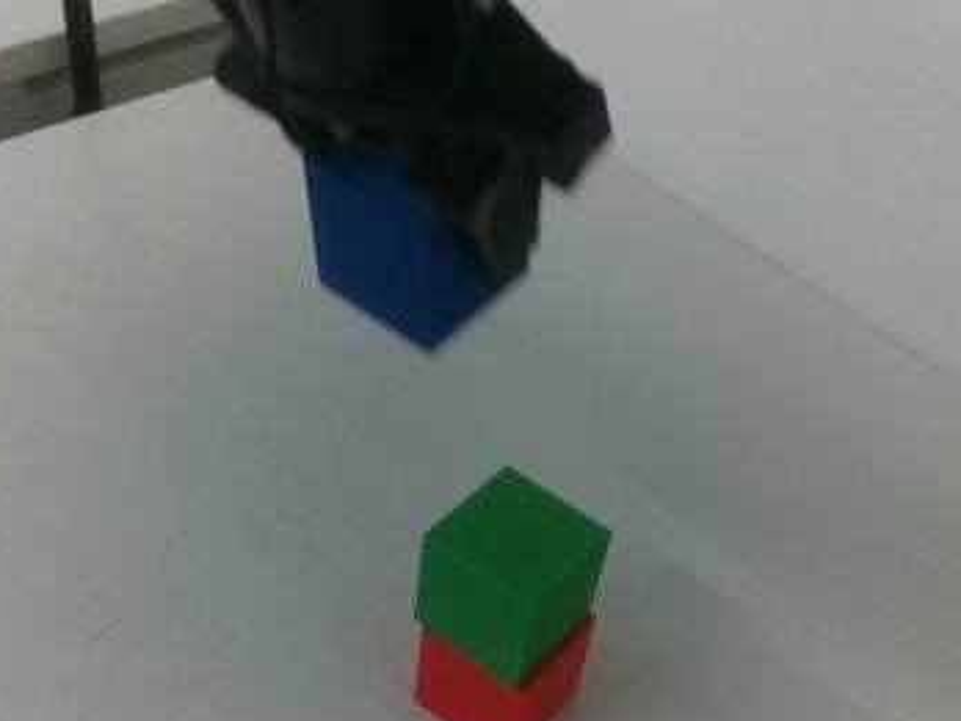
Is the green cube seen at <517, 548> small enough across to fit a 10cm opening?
yes

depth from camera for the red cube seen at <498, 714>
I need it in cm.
Its depth is about 48.1cm.

